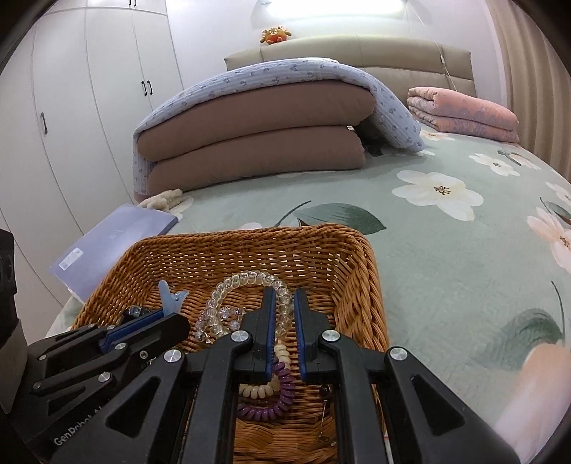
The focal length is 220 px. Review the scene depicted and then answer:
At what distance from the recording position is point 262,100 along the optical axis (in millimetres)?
421

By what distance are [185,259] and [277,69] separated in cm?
43.4

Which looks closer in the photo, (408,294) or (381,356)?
(381,356)

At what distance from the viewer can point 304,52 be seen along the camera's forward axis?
42.16 inches

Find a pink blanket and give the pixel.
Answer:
(464,114)

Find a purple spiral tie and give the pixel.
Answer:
(275, 400)

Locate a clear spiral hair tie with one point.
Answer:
(246,286)

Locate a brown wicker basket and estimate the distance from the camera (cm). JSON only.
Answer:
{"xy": [360, 264], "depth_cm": 15.1}

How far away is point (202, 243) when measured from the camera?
8.81 inches

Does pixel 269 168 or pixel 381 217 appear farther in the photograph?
pixel 269 168

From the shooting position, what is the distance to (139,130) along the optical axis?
45.9 centimetres

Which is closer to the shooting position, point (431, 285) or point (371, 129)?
point (431, 285)

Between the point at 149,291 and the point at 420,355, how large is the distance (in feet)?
1.027

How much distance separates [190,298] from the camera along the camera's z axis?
223mm

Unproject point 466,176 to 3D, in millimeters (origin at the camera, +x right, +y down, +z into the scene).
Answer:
(428, -145, 367)

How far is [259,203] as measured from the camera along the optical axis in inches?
16.03

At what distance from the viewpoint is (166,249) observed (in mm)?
239

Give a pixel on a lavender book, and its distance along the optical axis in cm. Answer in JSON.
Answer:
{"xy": [111, 243], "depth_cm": 32.4}

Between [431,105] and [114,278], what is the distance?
127.0 centimetres

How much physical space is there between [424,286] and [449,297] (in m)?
0.032

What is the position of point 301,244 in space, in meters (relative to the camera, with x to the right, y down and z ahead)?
(0.015, 0.006, 0.200)

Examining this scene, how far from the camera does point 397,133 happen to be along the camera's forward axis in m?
0.455
